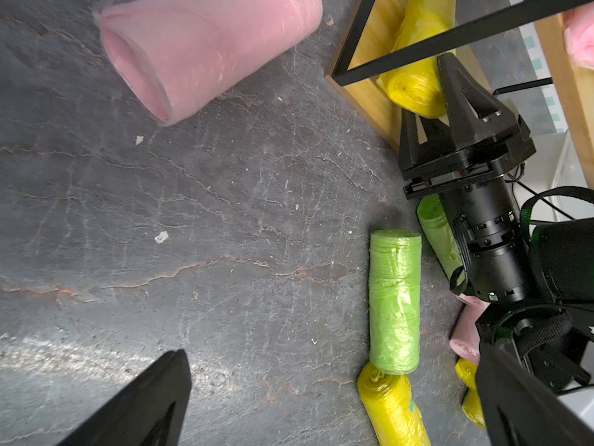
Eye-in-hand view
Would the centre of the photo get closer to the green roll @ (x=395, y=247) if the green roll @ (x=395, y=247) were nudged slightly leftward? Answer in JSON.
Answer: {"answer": "yes"}
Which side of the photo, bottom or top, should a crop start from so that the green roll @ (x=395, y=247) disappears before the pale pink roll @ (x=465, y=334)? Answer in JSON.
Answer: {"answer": "top"}
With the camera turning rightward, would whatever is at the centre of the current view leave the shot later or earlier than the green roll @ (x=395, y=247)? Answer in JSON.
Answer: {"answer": "earlier"}
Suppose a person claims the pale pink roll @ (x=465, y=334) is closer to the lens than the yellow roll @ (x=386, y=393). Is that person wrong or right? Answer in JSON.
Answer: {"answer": "wrong"}
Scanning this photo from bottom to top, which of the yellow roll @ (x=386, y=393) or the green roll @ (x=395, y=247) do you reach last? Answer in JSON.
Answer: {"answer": "the green roll"}
